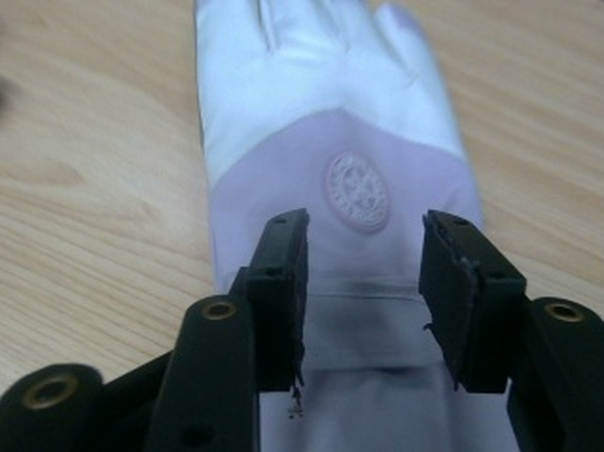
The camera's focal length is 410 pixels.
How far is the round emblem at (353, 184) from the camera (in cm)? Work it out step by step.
Real size ~ 2.9 cm
Edges: (339, 155), (375, 228)
Size in the image = sqrt((375 - 339)**2 + (228 - 155)**2) = 81 px
Distance = focal length * real size / size in the image = 410 * 2.9 / 81 = 14.7 cm
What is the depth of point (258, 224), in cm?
13.9
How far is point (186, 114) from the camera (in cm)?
19.0
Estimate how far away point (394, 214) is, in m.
0.15
